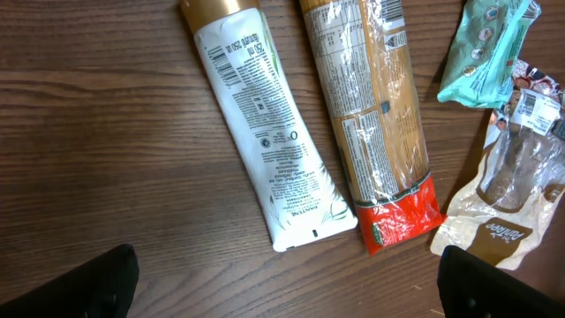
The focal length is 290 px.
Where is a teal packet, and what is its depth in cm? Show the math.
Position in the image: (497, 20)
Opposite edges: (454, 40), (515, 60)
Apparent size = √((515 - 454)² + (60 - 40)²) = 64 px
Real size ≈ 5.7 cm
Distance = focal length × real size / apparent size = 290 × 5.7 / 64 = 25.8 cm
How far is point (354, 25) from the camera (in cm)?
20.5
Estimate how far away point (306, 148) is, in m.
0.207
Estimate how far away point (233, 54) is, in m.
0.176
